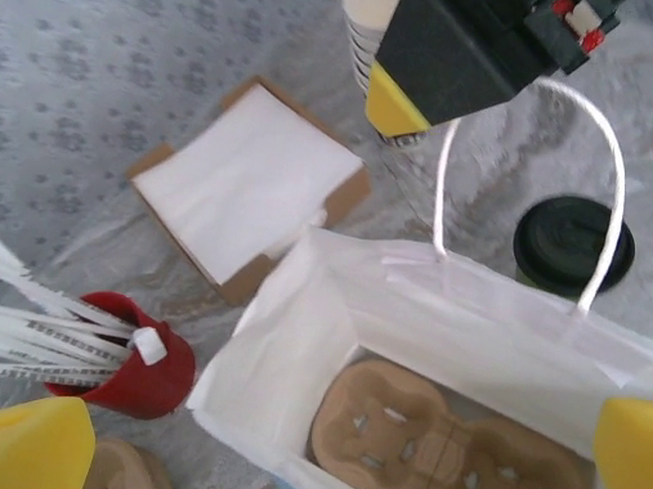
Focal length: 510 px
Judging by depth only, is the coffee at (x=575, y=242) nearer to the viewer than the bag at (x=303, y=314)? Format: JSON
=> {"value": false}
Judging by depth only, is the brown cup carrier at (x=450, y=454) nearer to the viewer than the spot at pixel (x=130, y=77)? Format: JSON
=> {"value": true}
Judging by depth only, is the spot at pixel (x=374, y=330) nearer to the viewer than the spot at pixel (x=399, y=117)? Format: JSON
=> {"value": false}
